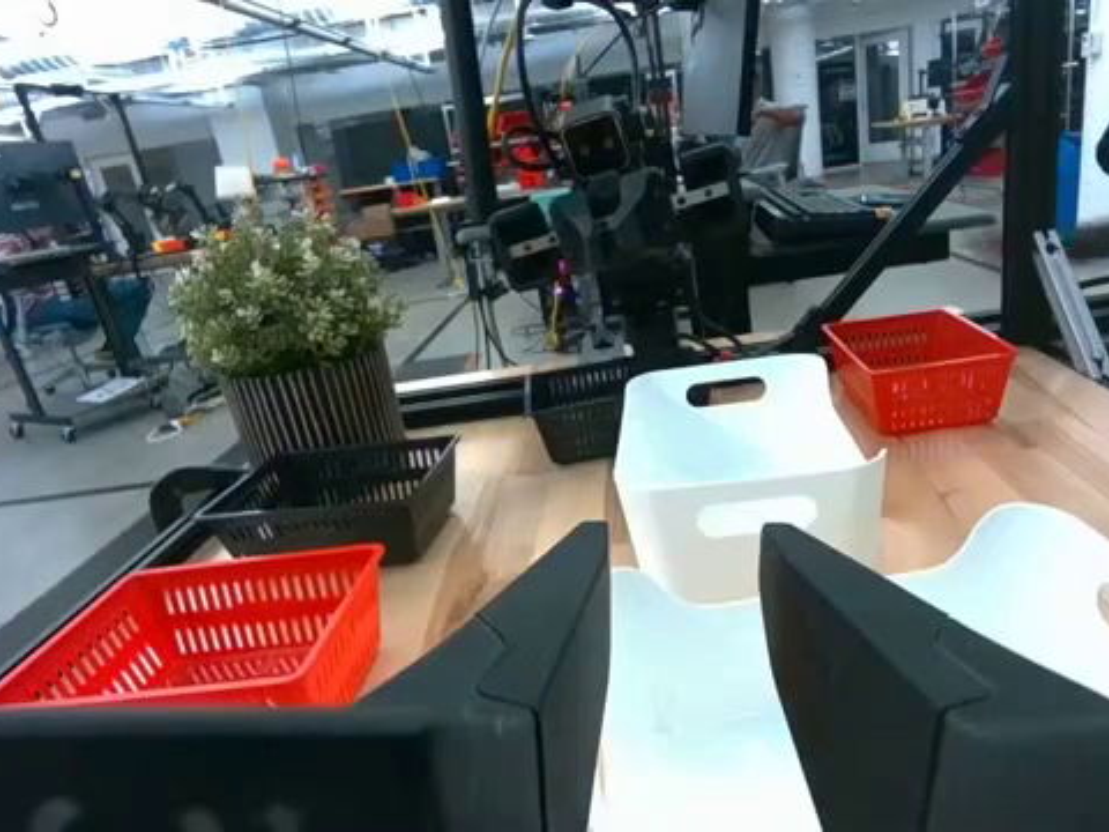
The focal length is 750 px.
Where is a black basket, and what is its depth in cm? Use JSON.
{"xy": [347, 477], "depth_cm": 63.2}
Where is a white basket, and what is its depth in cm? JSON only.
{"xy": [696, 500], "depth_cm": 38.4}
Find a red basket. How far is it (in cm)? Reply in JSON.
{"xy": [250, 632], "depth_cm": 46.9}
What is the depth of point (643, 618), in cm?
36.4
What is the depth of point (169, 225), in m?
4.263
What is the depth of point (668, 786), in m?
0.345
